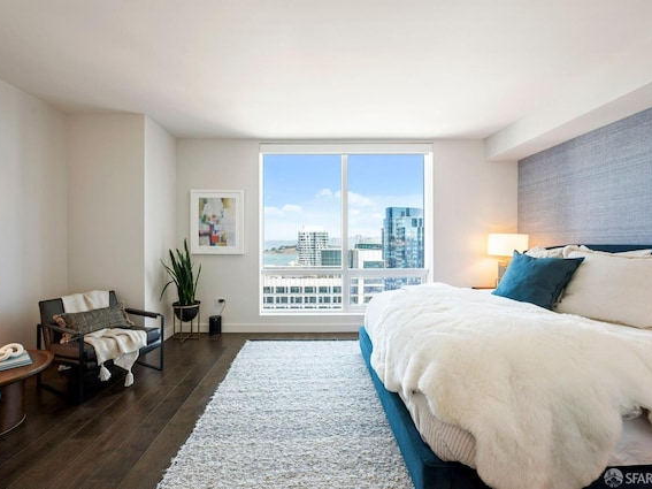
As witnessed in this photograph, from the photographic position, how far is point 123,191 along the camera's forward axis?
351 cm

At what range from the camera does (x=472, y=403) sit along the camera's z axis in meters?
1.32

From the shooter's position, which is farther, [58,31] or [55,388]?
[55,388]

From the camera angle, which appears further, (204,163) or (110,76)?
(204,163)

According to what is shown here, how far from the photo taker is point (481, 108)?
343cm

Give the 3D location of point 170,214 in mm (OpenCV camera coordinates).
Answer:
(-2027, -391, 4226)

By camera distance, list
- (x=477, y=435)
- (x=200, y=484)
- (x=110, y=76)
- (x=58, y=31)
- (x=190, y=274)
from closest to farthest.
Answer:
1. (x=477, y=435)
2. (x=200, y=484)
3. (x=58, y=31)
4. (x=110, y=76)
5. (x=190, y=274)

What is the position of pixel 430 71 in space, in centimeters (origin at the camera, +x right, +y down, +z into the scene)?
(82, -136, 264)

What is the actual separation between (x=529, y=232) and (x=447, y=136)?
1589 millimetres

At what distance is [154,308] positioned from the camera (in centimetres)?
381

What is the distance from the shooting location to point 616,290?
216 cm

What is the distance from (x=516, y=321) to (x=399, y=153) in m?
3.21

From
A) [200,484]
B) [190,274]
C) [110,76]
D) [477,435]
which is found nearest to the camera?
[477,435]

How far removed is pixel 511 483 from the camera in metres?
1.26

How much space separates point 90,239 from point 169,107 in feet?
5.47

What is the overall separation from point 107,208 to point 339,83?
2762 millimetres

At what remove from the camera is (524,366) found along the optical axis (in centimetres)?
140

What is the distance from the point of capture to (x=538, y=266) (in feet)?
8.43

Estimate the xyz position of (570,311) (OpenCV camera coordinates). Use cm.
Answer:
(166, 45, 231)

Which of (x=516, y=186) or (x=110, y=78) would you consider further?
(x=516, y=186)

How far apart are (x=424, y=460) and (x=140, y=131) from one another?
3.84 m

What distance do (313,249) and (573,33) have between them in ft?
11.0

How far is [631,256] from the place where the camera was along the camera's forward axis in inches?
92.3
